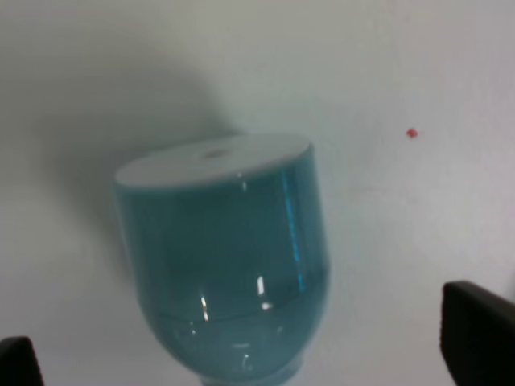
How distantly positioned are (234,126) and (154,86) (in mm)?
33

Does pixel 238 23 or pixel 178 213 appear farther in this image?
pixel 238 23

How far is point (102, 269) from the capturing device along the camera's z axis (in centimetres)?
20.1

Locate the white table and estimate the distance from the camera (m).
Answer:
(418, 64), 0.188 m

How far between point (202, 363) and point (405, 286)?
0.115 metres

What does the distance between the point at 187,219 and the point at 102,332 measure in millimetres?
120

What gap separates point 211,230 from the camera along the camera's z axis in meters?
0.113

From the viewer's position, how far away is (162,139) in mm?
190

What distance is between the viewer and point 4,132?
18.6cm

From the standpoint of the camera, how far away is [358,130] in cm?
19.3

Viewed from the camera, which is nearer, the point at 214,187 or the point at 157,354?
the point at 214,187

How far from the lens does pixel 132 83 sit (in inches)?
7.25

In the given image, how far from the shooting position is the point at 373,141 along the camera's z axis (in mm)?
195

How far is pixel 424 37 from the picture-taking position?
186 mm

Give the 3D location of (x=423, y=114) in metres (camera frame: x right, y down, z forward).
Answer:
(0.063, -0.032, 0.193)

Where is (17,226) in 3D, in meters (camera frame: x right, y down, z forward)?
(-0.097, 0.012, 0.195)

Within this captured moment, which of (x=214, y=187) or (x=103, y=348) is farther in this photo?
(x=103, y=348)

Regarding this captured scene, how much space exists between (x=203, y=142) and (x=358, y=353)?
116mm
